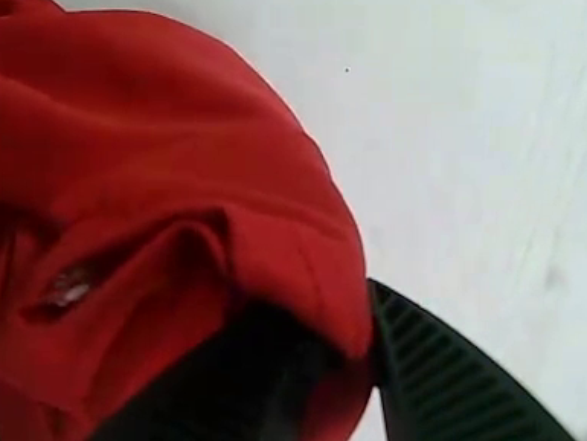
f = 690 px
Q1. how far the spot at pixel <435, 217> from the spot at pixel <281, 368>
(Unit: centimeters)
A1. 12.3

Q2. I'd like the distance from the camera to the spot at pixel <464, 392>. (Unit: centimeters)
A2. 10.1

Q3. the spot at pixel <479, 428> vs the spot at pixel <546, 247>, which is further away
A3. spot at pixel <546, 247>

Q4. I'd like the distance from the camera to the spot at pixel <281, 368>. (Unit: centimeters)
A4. 11.1

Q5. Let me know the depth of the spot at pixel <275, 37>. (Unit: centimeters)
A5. 21.8

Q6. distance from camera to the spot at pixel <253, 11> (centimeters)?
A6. 21.8

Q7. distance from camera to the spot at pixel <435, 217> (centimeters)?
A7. 22.2

